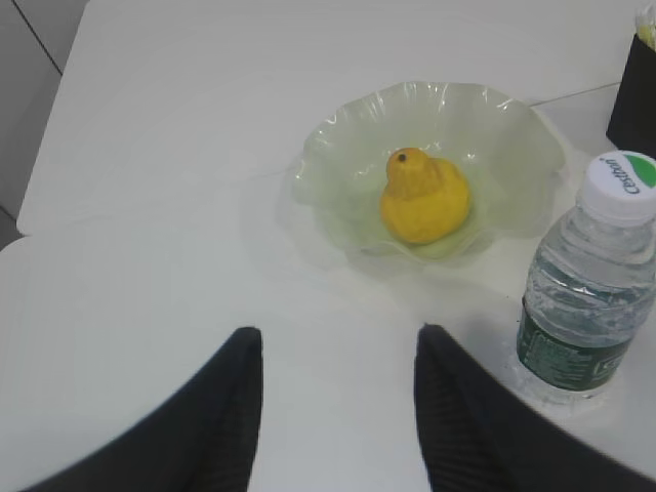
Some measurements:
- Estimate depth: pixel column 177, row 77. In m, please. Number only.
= 0.689
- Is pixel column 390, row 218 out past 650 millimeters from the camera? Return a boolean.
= false
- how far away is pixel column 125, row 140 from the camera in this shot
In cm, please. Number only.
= 61.3
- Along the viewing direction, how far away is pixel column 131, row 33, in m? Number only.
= 0.803
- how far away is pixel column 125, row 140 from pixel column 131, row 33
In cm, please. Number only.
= 28.6
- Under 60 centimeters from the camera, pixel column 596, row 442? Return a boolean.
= true
